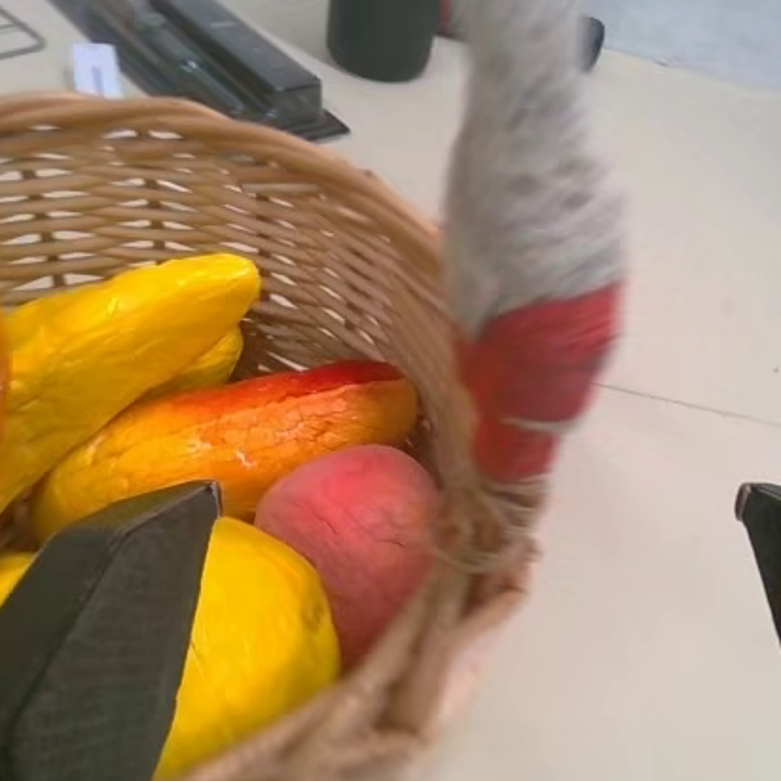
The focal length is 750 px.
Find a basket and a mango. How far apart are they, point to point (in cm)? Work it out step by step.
Basket: pixel (65, 190), depth ≈ 23.4 cm
Mango: pixel (241, 433), depth ≈ 21.7 cm
Gap across the image ≈ 9.8 cm
Depth gap = 23.4 - 21.7 = 1.7 cm
Straight-line distance = sqrt(gap across the image^2 + depth gap^2) = sqrt(9.8^2 + 1.7^2) = 9.9 cm
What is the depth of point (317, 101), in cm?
44.1
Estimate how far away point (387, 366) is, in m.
0.24
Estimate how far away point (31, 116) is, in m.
0.22
